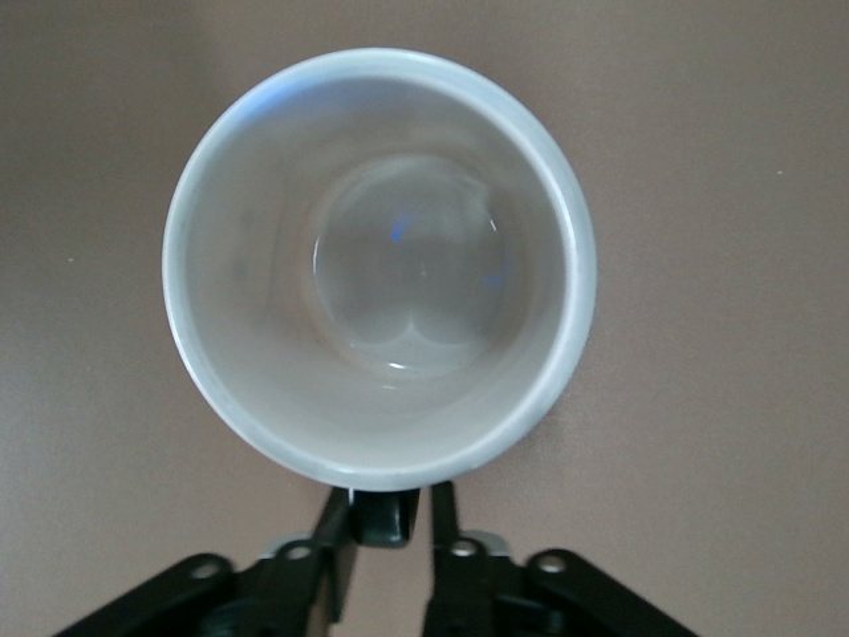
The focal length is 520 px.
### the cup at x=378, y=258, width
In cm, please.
9.6 cm

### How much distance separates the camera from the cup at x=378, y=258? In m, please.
0.195 m

